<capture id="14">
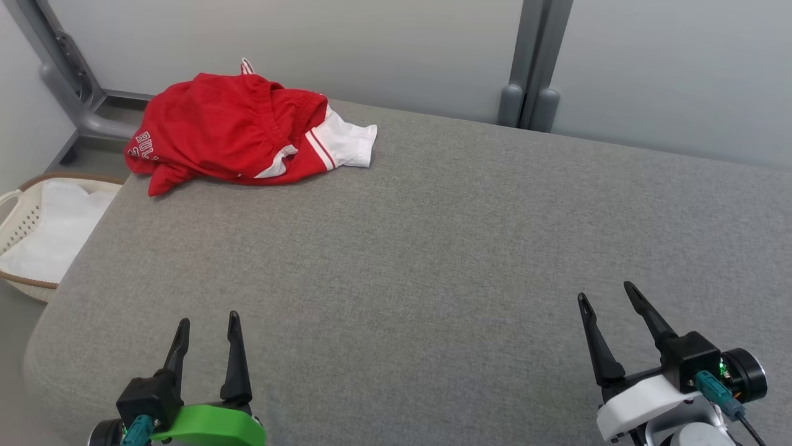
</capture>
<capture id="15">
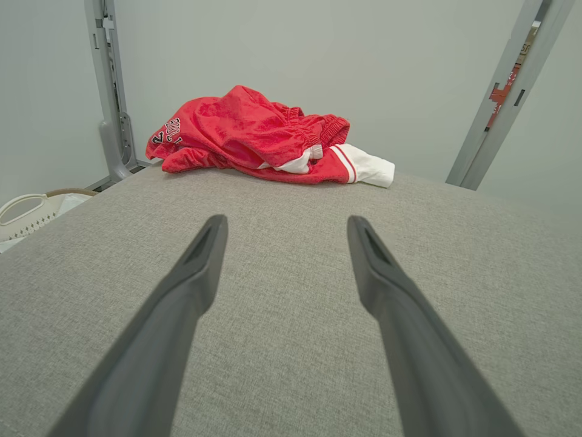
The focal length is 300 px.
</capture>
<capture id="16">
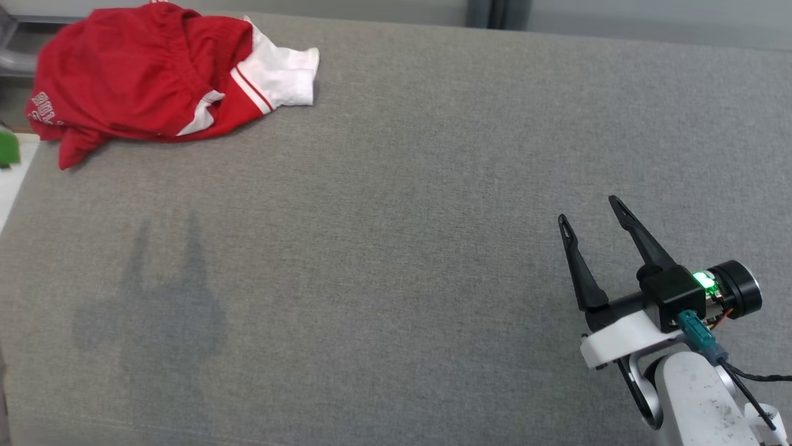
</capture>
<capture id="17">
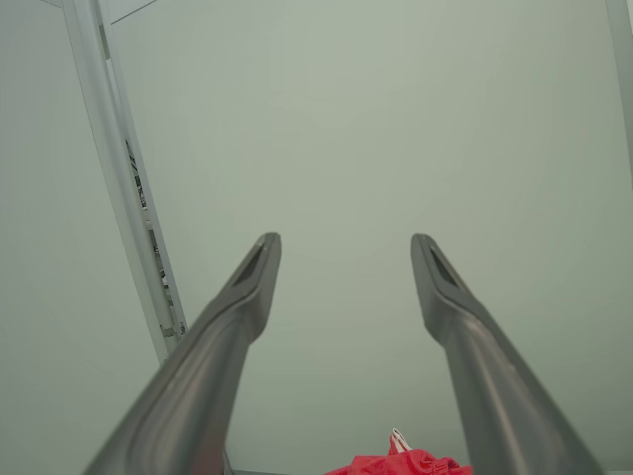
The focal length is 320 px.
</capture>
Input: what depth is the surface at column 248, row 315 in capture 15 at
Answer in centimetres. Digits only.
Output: 22.8
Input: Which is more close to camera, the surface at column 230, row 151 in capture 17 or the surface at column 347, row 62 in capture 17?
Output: surface at column 347, row 62 in capture 17
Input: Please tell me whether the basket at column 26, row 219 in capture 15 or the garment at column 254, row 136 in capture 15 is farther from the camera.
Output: basket
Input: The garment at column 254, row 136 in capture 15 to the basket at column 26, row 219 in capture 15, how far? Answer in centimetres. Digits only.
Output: 61.5
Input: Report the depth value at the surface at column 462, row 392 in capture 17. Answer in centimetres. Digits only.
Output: 6.8
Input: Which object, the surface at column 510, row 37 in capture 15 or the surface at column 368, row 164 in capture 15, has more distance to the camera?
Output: surface at column 510, row 37 in capture 15
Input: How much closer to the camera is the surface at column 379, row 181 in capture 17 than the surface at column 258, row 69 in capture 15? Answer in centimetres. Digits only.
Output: 14.3
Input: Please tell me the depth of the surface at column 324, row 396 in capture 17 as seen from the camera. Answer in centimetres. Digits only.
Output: 73.3
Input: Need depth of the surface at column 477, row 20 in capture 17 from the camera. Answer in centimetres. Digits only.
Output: 49.1
